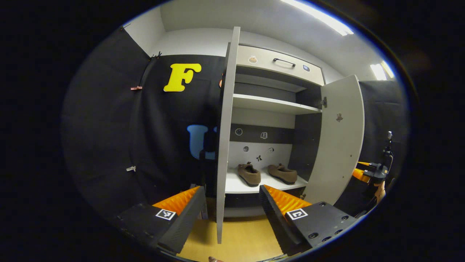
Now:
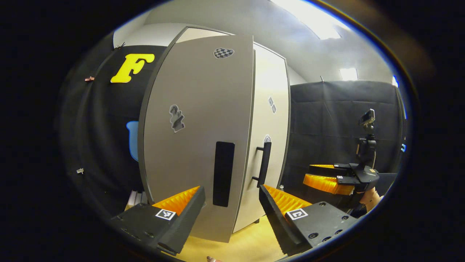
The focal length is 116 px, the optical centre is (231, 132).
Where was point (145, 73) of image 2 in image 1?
[198, 82]
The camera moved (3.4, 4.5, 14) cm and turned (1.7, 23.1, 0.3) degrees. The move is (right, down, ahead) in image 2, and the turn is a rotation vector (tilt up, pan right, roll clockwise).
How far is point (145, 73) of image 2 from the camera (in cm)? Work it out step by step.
Same point in image 1: (198, 82)
Lens distortion: too large to triangulate
Estimated depth ≈ 58.7 cm
